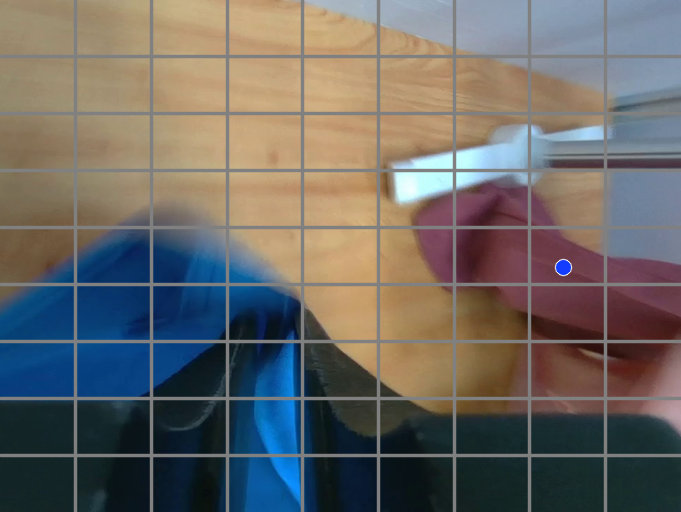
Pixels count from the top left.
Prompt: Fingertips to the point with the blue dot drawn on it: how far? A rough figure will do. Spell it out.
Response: Twenty-five centimetres.

